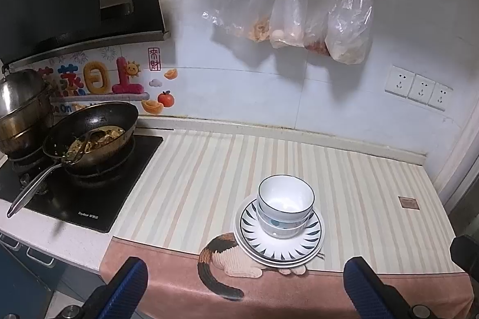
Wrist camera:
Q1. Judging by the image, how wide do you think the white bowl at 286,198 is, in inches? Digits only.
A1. 4.5

